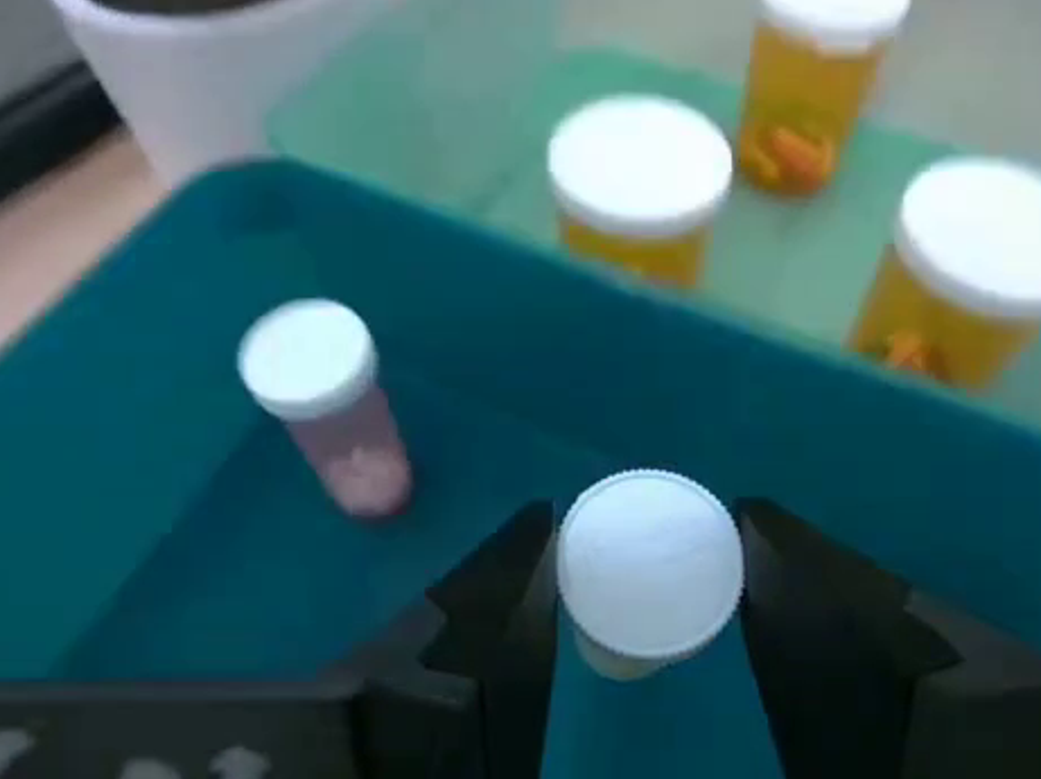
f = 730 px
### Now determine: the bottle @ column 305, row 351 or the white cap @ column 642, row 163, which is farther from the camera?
white cap

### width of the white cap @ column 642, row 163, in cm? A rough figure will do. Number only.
5

